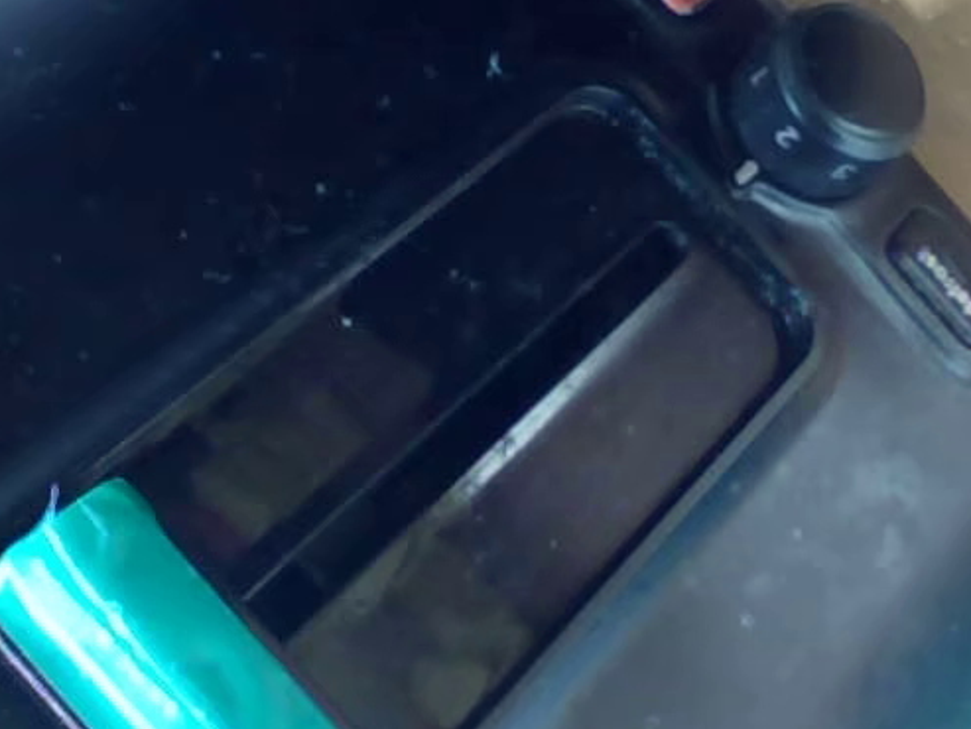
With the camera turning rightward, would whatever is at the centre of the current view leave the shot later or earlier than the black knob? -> Earlier
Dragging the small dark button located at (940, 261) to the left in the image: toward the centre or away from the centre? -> Toward the centre
